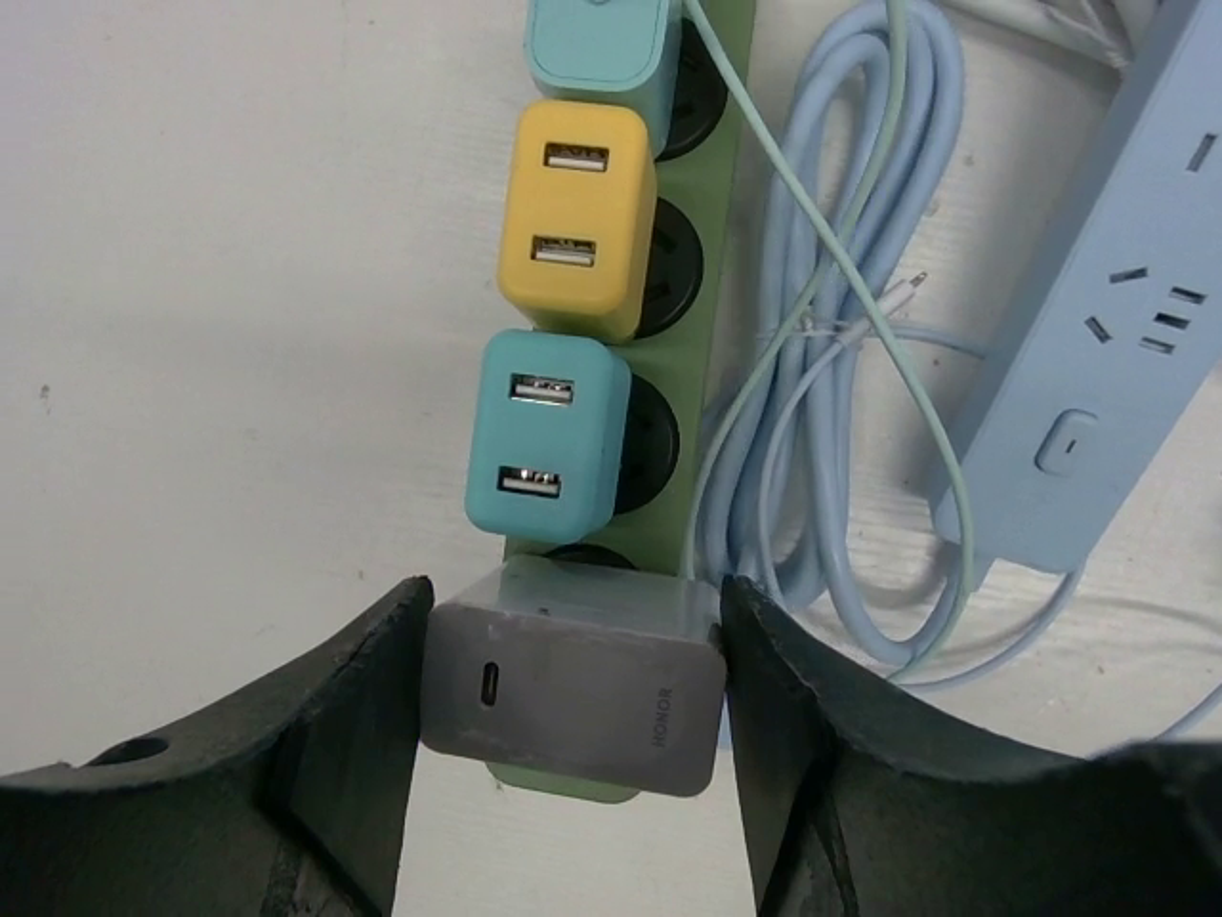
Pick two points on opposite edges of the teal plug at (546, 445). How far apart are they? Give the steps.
True size ≈ 4.0 cm
Edges: (533, 541), (562, 334)
Size in the image = sqrt((562 - 533)^2 + (541 - 334)^2) = 209 px
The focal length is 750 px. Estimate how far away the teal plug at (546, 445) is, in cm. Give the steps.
Distance = focal length * true size / size in the image = 750 * 4.0 / 209 = 14.4 cm
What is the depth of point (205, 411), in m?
0.258
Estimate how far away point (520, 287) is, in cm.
14.2
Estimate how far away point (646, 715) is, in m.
0.121
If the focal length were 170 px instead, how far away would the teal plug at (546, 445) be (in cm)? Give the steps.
Distance = focal length * true size / size in the image = 170 * 4.0 / 209 = 3.3 cm
